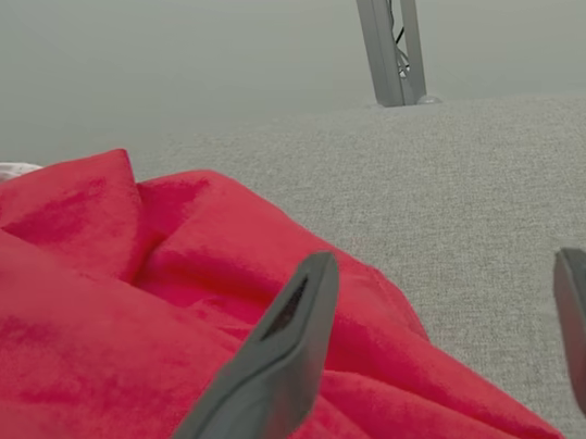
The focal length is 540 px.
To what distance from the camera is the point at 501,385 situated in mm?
172

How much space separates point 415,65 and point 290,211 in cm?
44.9

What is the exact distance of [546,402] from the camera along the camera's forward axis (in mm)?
162

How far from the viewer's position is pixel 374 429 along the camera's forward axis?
0.142 metres

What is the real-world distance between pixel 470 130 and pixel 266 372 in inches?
11.32

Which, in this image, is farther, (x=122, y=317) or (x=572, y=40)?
(x=572, y=40)

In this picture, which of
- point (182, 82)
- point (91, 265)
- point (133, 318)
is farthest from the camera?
point (182, 82)

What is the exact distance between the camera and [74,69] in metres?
0.776

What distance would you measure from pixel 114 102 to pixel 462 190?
0.626m

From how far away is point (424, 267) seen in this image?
228mm

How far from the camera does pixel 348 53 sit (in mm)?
675

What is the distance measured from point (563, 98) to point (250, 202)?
255 mm

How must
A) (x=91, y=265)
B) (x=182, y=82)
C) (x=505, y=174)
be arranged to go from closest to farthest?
(x=91, y=265)
(x=505, y=174)
(x=182, y=82)

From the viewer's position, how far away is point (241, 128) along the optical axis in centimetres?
41.7

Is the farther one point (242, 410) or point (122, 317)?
point (122, 317)

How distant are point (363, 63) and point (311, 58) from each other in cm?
6.5

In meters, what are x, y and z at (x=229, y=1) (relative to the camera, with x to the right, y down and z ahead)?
(-0.072, -0.259, 0.673)

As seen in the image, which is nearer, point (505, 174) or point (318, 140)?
point (505, 174)

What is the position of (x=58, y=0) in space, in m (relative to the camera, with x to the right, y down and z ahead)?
(-0.273, -0.262, 0.725)

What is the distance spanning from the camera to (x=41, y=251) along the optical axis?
218 mm

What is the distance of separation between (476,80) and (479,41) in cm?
5.1

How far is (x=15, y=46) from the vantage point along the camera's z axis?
77.5 cm

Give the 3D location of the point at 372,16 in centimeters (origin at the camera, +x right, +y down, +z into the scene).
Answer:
(9.3, -24.6, 64.4)
